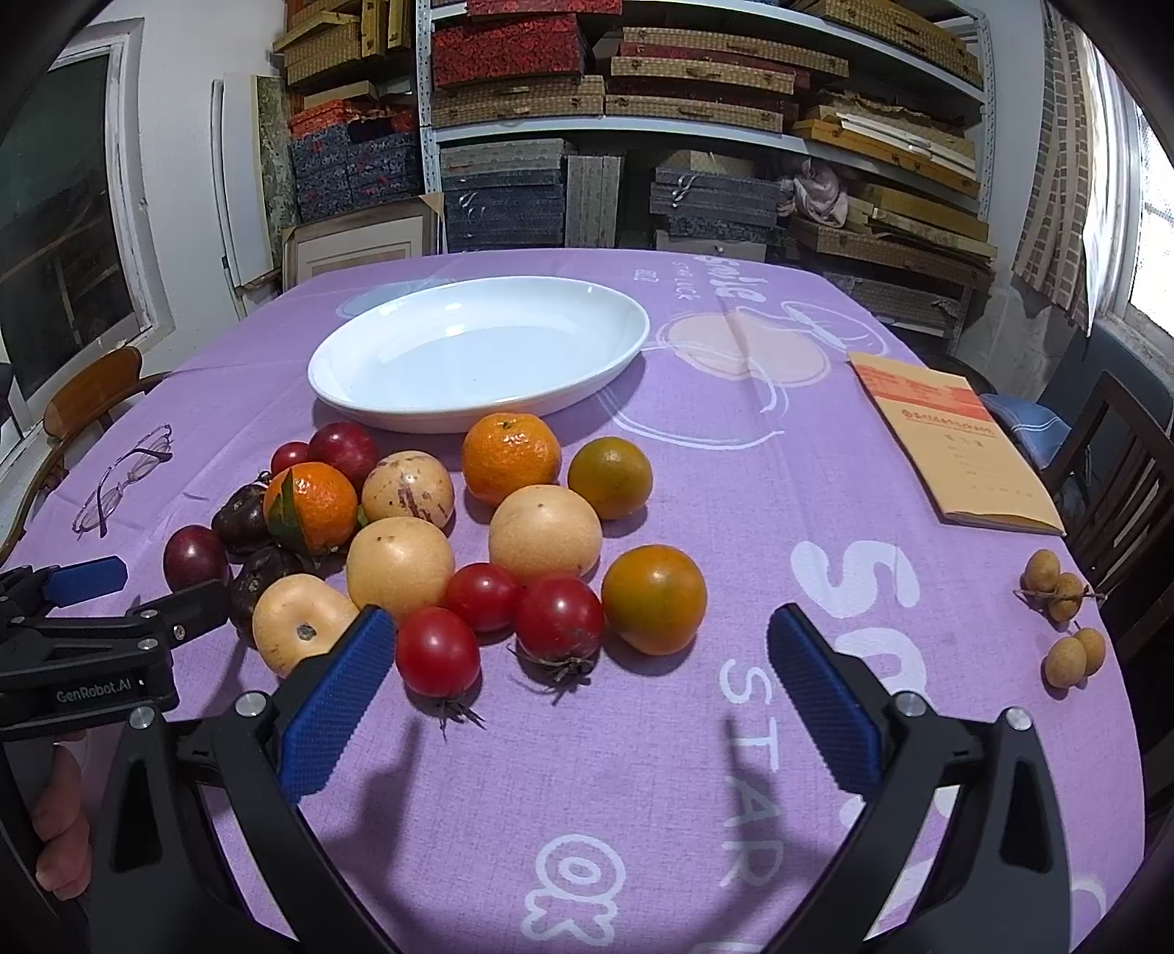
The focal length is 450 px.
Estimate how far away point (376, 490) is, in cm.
18.7
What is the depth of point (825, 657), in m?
0.080
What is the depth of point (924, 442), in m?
0.256
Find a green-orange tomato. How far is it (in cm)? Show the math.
Position in the image: (654, 599)
Edges: (606, 617), (705, 584)
Size in the image = √((705 − 606)² + (617 − 584)²) = 104 px
Physical size ≈ 3.6 cm
Depth = focal length × physical size / size in the image = 450 × 3.6 / 104 = 15.6 cm
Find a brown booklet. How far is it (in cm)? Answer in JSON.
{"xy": [954, 441], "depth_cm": 25.9}
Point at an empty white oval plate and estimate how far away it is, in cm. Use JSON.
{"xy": [478, 353], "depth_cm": 34.2}
